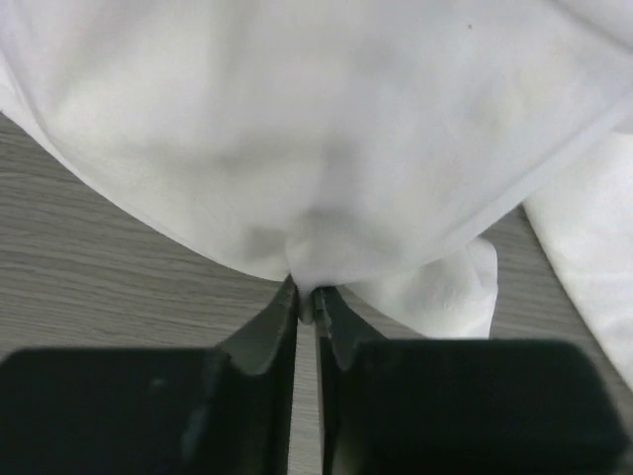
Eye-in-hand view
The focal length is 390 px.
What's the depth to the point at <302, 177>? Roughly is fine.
Somewhere near 0.13 m.

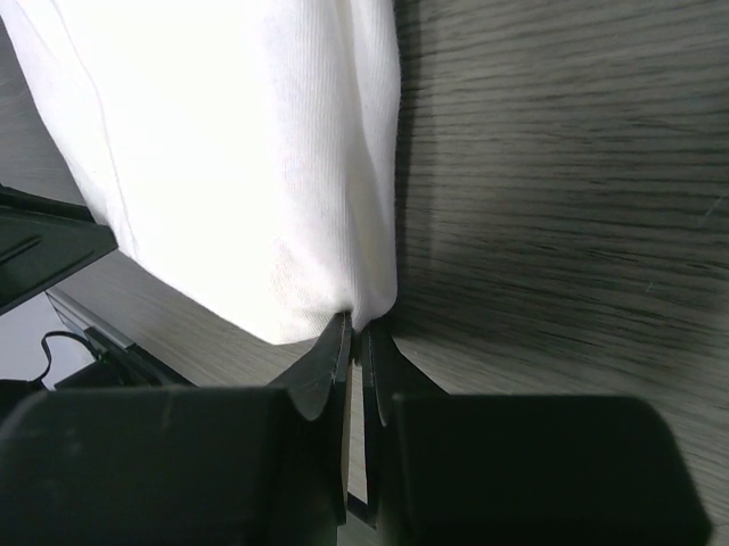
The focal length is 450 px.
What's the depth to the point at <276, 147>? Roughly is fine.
Somewhere near 0.12 m.

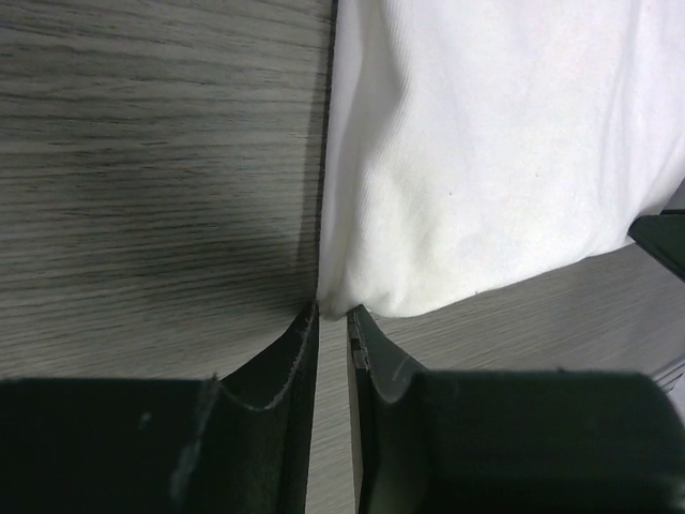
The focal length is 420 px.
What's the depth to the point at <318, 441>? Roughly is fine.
Somewhere near 0.19 m.

